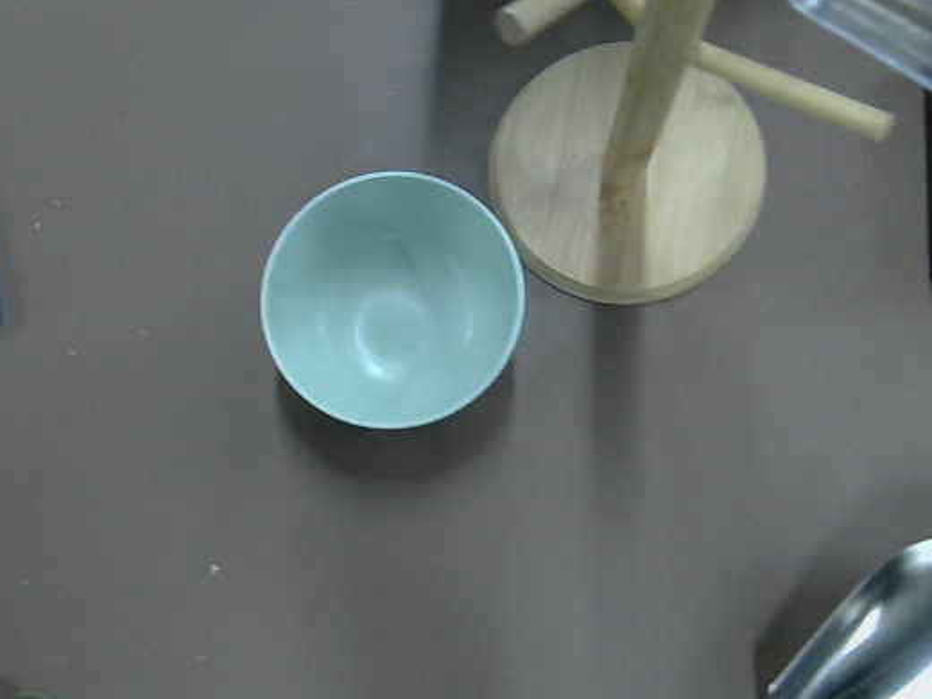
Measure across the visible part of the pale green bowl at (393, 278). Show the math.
True size ≈ 13.4 cm
Opposite edges: (262, 300), (524, 300)
Apparent size = 524 − 262 = 262 px
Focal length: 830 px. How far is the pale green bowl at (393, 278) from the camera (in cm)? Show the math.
Depth = focal length × true size / apparent size = 830 × 13.4 / 262 = 42.5 cm
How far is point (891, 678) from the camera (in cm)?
40.1
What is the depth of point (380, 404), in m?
0.451
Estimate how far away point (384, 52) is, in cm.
49.9
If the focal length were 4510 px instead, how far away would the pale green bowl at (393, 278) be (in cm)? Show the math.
Depth = focal length × true size / apparent size = 4510 × 13.4 / 262 = 230.7 cm
